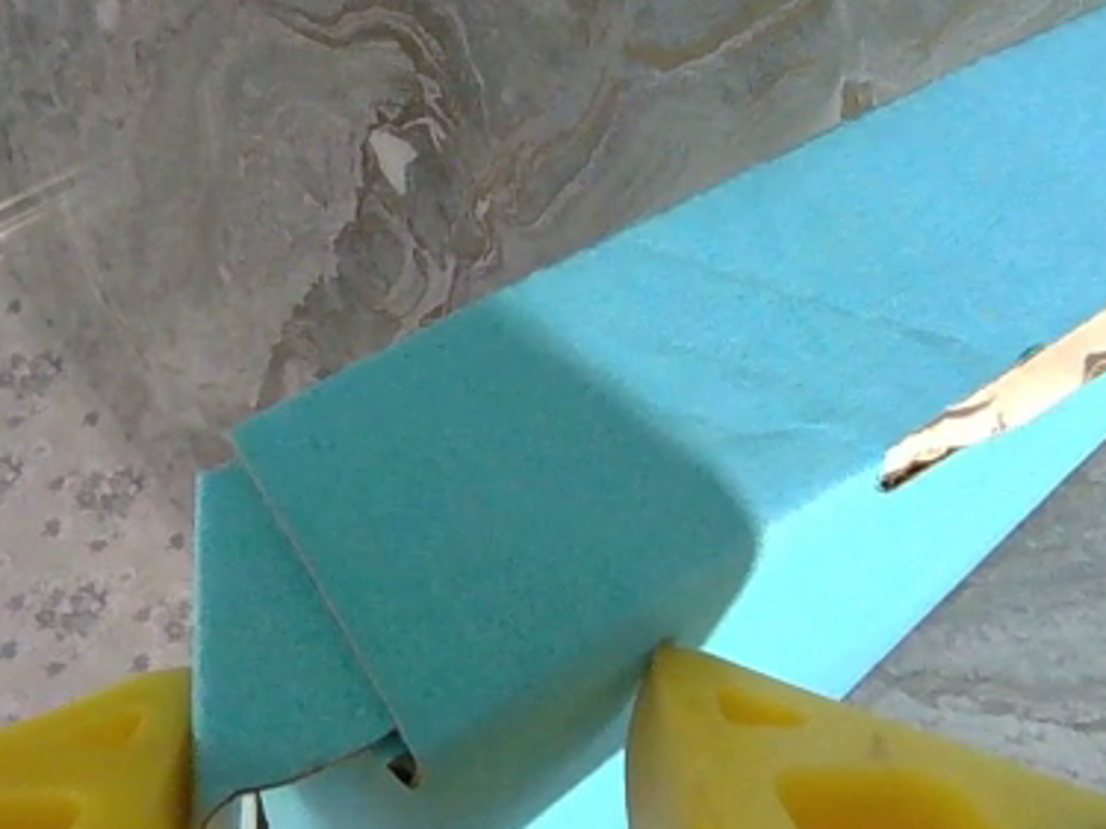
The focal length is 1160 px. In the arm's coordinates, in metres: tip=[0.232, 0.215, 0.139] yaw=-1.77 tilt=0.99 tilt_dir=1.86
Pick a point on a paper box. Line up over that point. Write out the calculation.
Paper box: at (632, 452)
Spot straight below the gripper: (430, 720)
Error right in the image: about -0.003 m
Error up in the image: about 0.014 m
Image right, in the arm's axes = (cos(yaw), sin(yaw)) = (cos(-1.77), sin(-1.77)) = (-0.198, -0.980)
Image up, in the arm's axes = (-sin(yaw), cos(yaw)) = (0.980, -0.198)
Move = error right * image right + error up * image up = -0.003 * (-0.198, -0.980) + 0.014 * (0.980, -0.198) = (0.014, 0.000) m
Goal = tip + move = (0.232, 0.215) + (0.014, 0.000) = (0.246, 0.215) m
Length of the move = sqrt(0.014^2 + 0.000^2) = 0.014 m
Lined up already (within 0.02 m)? 0.014 < 0.02, so yes
